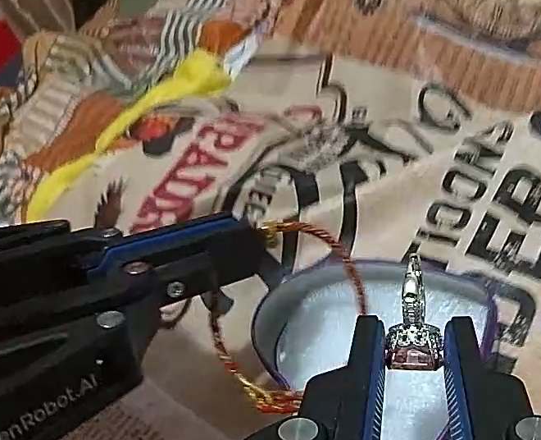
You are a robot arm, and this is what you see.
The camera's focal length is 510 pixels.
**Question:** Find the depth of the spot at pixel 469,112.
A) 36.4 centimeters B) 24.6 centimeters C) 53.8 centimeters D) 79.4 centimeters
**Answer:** A) 36.4 centimeters

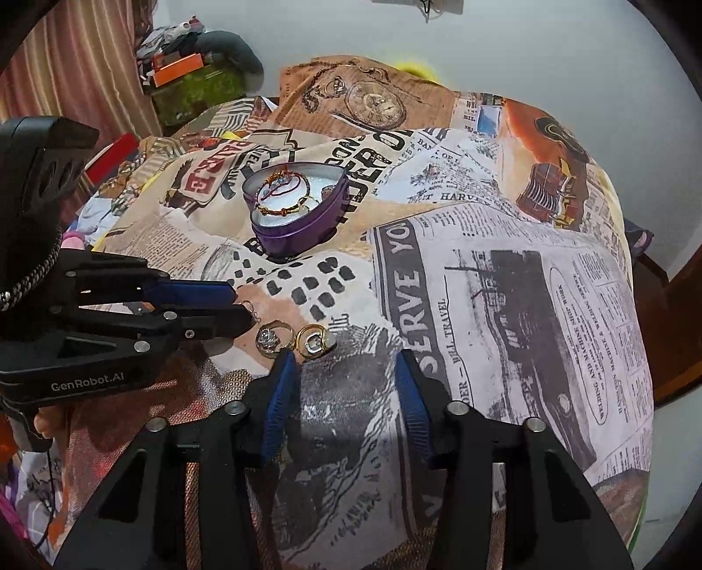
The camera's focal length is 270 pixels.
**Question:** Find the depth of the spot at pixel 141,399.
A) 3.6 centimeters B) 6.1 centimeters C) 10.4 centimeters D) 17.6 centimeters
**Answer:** C) 10.4 centimeters

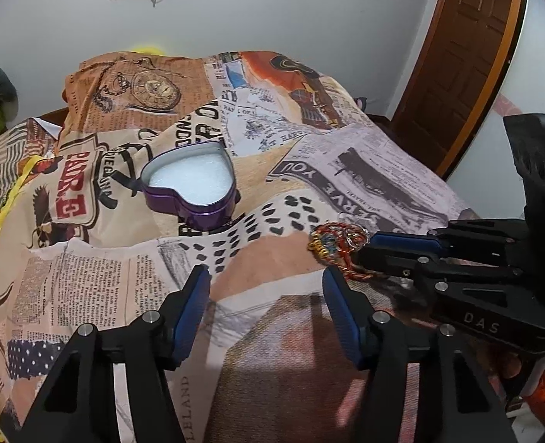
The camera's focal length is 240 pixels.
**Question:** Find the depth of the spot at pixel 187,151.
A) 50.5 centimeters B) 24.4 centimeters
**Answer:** B) 24.4 centimeters

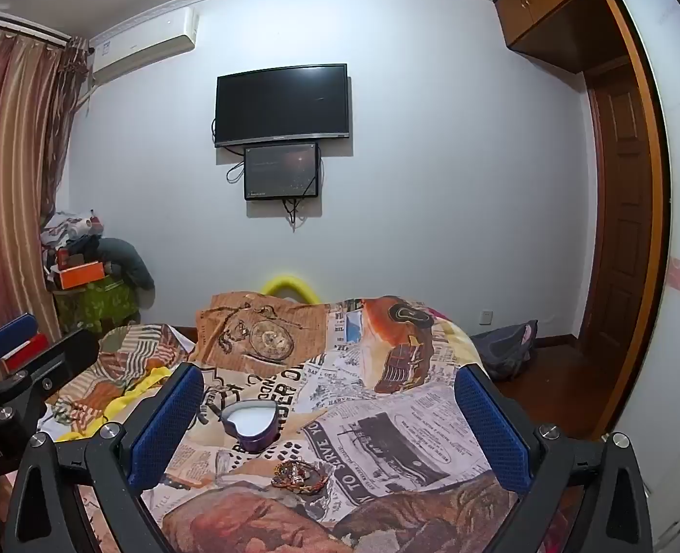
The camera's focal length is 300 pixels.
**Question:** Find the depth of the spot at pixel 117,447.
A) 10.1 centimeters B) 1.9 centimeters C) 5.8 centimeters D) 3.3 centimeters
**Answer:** C) 5.8 centimeters

